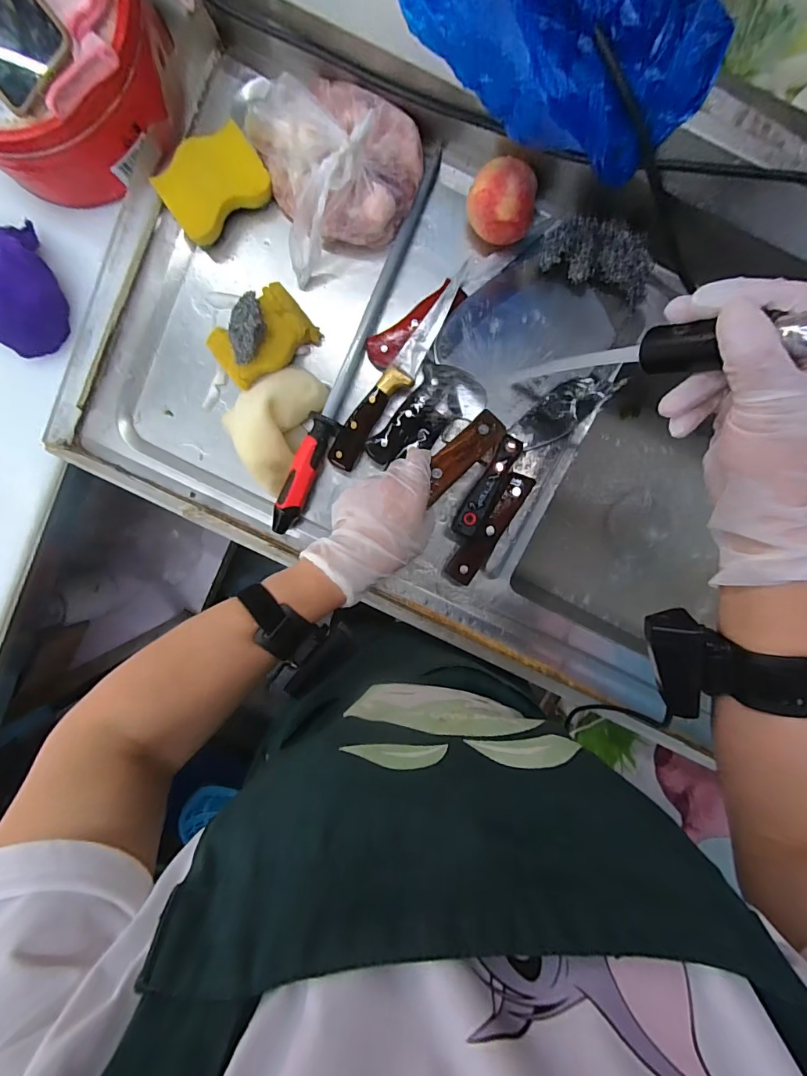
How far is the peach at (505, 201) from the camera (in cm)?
44.4
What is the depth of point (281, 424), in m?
0.471
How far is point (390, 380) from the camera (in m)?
0.464
